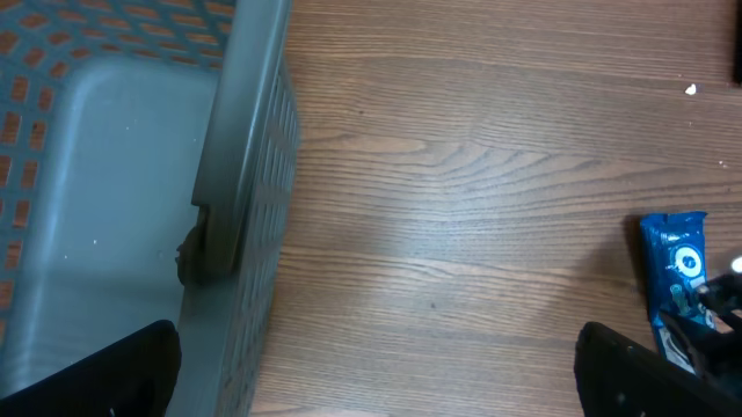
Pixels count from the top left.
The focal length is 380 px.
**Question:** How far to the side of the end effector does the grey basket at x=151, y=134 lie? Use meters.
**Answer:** 0.230 m left

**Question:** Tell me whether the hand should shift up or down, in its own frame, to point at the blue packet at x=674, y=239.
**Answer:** down

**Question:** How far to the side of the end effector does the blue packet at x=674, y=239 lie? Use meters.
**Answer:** 0.294 m right

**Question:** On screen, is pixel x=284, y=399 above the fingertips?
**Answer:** no

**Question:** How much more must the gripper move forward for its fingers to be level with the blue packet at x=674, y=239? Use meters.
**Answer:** 0.244 m

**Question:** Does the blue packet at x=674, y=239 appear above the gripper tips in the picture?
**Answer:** yes

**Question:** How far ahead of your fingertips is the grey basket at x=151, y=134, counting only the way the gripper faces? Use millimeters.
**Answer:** 310 mm

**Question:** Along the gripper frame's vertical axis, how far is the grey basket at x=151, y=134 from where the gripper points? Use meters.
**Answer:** 0.029 m down

